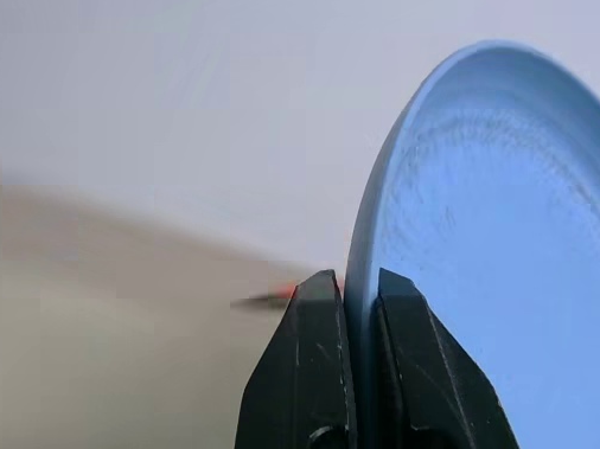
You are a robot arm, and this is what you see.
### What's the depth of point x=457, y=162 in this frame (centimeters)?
14.8 centimeters

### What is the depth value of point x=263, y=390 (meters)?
0.064 meters

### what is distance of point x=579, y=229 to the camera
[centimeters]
19.0 centimeters

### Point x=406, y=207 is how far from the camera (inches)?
5.1 inches

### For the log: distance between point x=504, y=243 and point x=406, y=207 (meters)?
0.050 meters

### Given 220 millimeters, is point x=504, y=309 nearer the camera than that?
yes

